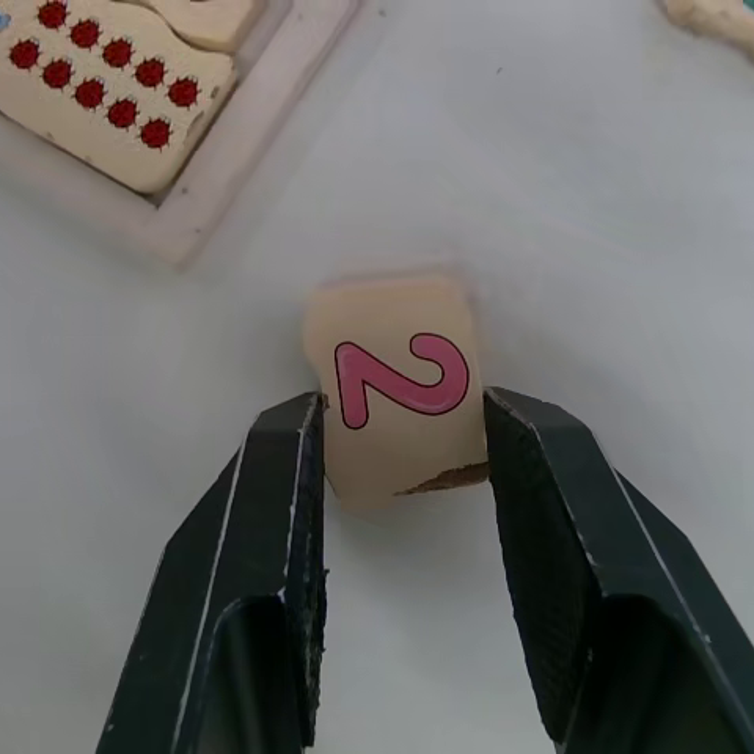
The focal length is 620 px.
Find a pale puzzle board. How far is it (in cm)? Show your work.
Pixel: (391, 344)
Endpoints: (379, 280), (416, 490)
Span in pixels = √((416 − 379)² + (490 − 280)²) = 213 px
Physical span ≈ 3.6 cm
Distance = focal length × physical span / span in pixels = 620 × 3.6 / 213 = 10.5 cm
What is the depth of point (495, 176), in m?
0.110
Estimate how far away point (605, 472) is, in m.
0.069
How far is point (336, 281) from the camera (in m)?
0.107
